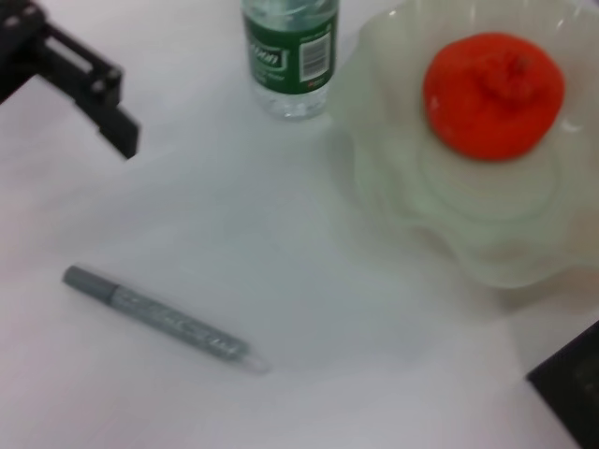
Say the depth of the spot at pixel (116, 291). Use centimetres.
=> 32.7 cm.
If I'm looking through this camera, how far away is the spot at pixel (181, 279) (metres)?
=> 0.342 m.
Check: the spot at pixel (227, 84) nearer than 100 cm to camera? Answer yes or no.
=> Yes.
